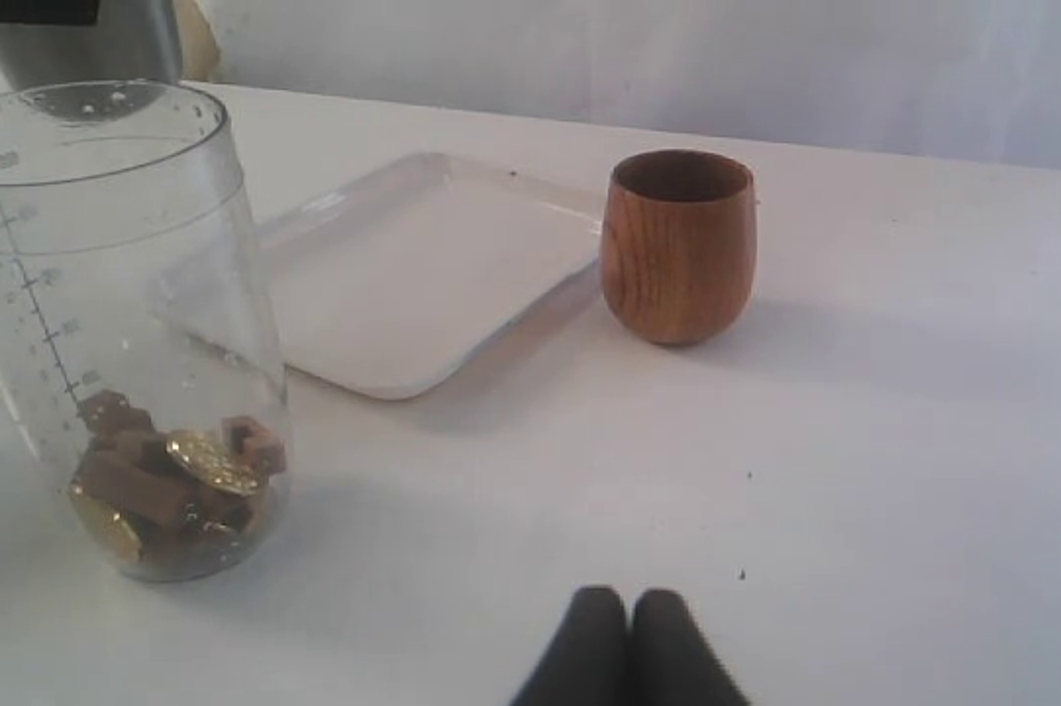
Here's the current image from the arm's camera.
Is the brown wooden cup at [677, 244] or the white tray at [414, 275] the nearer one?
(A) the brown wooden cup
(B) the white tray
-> A
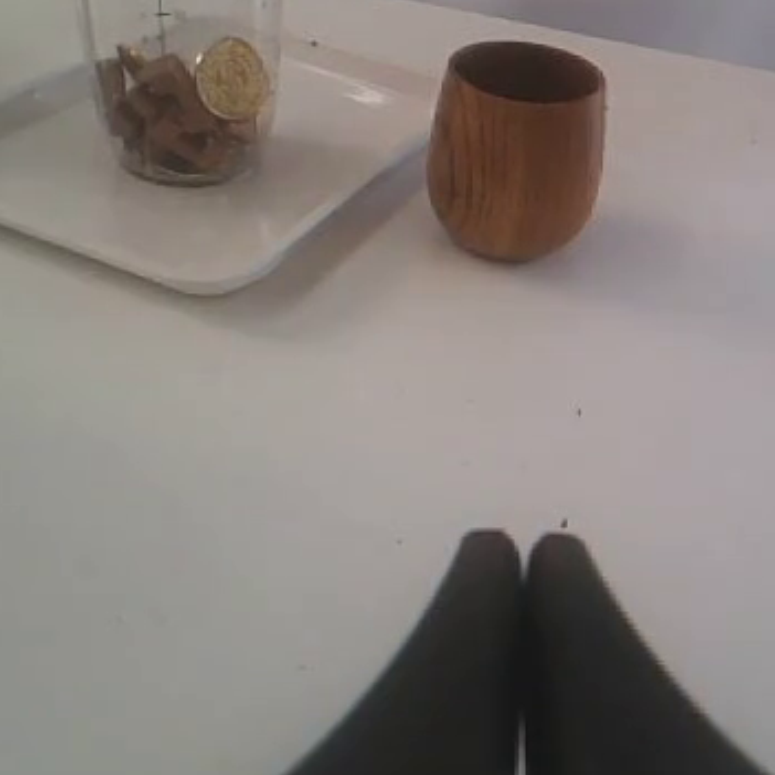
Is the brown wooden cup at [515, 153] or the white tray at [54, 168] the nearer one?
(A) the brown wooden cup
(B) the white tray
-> A
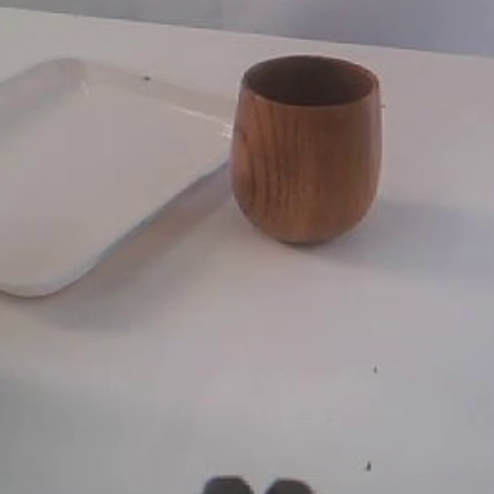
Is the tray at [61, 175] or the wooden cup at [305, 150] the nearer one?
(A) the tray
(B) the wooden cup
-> B
